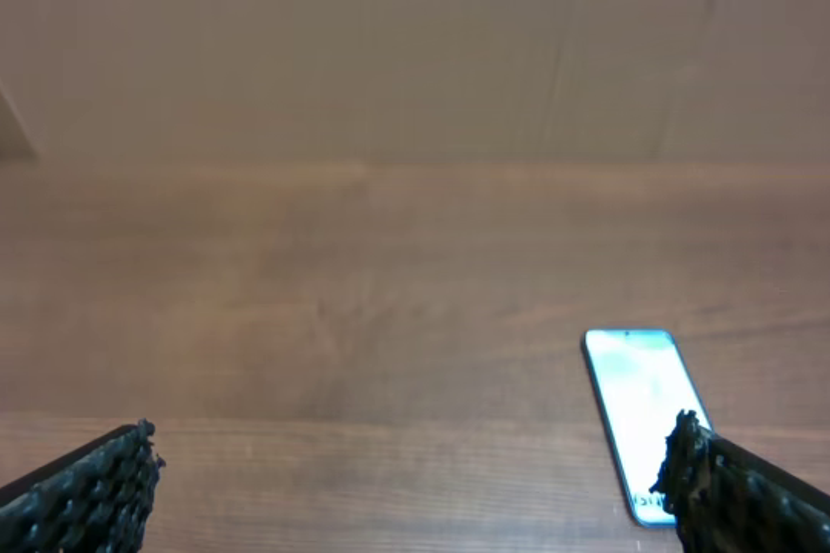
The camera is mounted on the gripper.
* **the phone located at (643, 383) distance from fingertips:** 0.363 m
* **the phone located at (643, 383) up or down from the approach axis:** down
